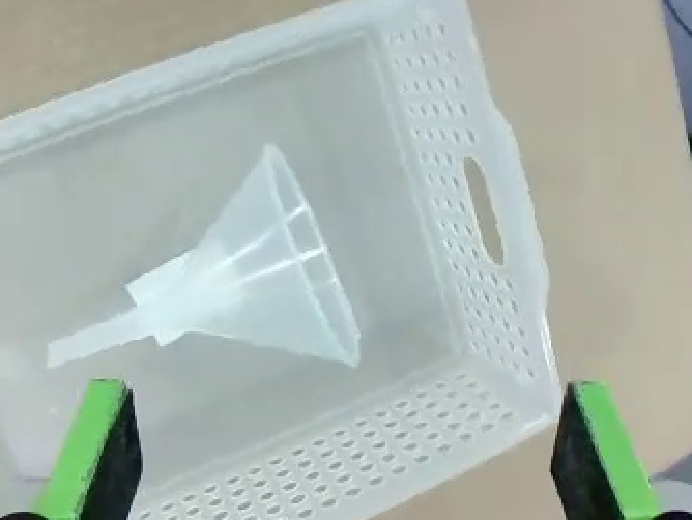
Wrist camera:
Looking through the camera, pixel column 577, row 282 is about 0.43 m away.
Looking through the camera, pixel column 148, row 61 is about 0.32 m away.
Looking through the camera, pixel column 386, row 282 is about 0.39 m away.
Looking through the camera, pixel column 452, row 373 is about 0.40 m away.
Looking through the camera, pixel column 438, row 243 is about 0.39 m away.
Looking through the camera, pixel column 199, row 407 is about 0.37 m away.
